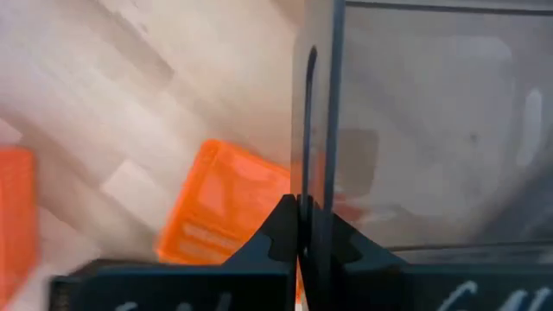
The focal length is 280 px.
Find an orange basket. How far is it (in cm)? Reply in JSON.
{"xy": [18, 208], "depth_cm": 24.4}
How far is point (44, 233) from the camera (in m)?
0.278
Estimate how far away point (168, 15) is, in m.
0.256
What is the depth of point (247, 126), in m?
0.285
